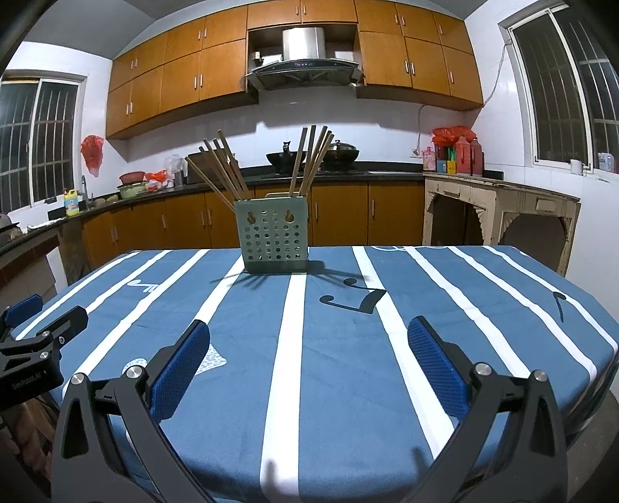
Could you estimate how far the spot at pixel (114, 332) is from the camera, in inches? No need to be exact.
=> 10 inches
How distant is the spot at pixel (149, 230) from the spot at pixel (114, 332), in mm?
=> 1798 millimeters
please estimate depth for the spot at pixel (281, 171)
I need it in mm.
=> 1755 millimeters
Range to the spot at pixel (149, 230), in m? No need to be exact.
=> 1.69 meters
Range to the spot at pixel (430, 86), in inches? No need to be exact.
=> 55 inches
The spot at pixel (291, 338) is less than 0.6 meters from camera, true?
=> Yes
